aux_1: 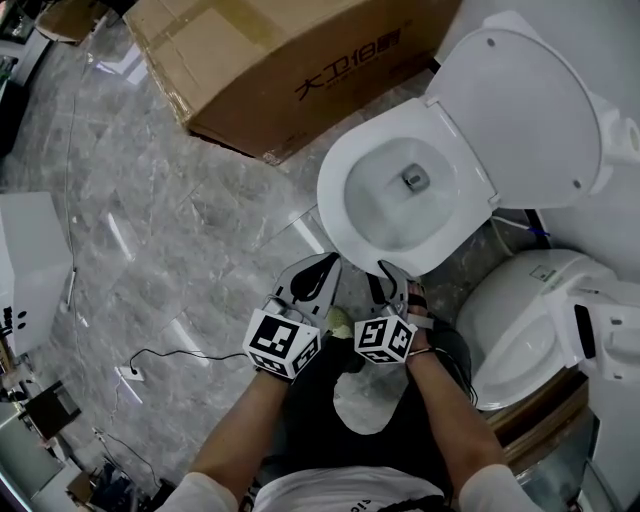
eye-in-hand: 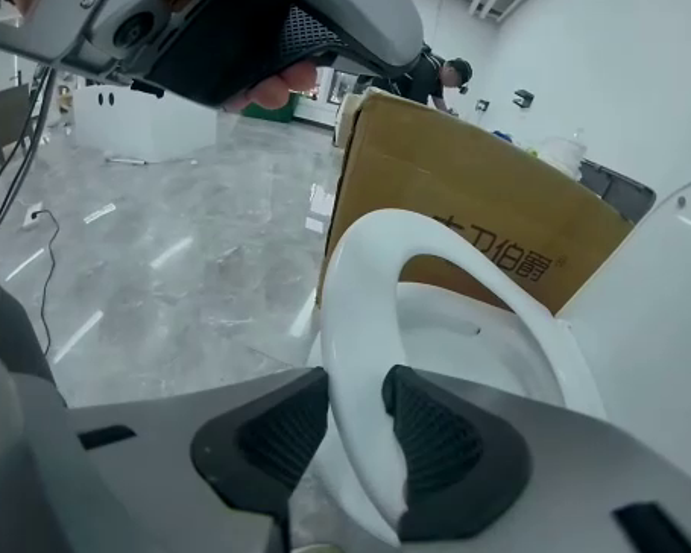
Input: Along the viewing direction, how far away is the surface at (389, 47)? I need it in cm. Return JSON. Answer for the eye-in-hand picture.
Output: {"result_cm": 6.5}
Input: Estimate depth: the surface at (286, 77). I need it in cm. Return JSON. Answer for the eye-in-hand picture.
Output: {"result_cm": 8.6}
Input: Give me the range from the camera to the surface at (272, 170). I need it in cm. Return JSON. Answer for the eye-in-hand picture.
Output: {"result_cm": 159.4}
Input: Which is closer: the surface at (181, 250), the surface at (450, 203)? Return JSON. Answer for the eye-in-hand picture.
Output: {"result": "surface at (450, 203)"}
